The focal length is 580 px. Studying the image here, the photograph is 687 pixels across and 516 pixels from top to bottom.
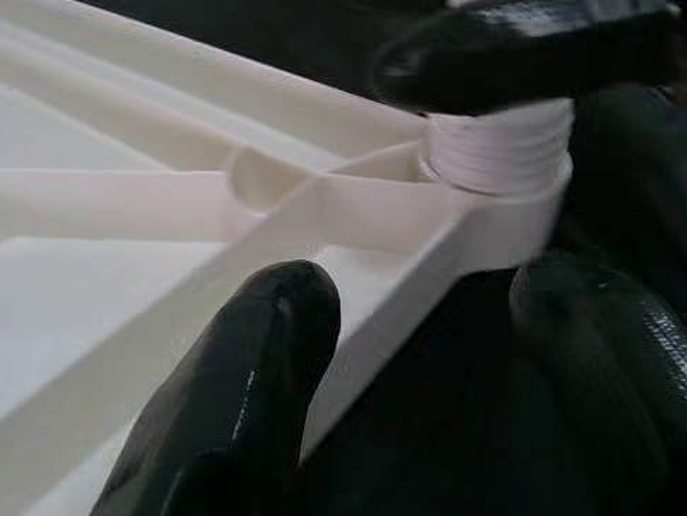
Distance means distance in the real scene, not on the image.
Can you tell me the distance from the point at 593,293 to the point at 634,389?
0.017m

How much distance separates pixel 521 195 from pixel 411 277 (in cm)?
4.3

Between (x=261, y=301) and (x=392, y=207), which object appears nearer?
(x=261, y=301)

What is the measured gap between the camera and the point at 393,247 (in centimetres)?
17.8

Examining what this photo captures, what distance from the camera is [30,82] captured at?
0.283 m

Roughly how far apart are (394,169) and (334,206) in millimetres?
26

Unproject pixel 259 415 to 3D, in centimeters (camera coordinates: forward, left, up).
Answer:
(6.3, 0.9, -1.7)

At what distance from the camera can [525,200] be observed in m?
0.172

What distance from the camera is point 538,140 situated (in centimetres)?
16.0

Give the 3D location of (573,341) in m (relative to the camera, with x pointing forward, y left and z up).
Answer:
(0.075, -0.031, -0.011)

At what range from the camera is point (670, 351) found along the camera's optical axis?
63mm

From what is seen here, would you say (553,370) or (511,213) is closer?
(553,370)

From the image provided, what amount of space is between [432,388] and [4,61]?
0.911 feet

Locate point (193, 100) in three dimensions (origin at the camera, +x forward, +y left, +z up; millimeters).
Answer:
(238, 61, 65)

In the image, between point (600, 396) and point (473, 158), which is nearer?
point (600, 396)

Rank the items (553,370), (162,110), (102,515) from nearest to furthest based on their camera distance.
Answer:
1. (102,515)
2. (553,370)
3. (162,110)

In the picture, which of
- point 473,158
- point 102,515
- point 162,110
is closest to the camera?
point 102,515

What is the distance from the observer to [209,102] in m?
0.235

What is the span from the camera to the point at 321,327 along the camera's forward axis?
9.1 centimetres

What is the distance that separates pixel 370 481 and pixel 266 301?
0.251 ft

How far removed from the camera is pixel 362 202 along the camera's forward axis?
6.86 inches

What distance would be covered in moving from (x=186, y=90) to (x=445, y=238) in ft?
0.452

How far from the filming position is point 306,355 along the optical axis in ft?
0.269
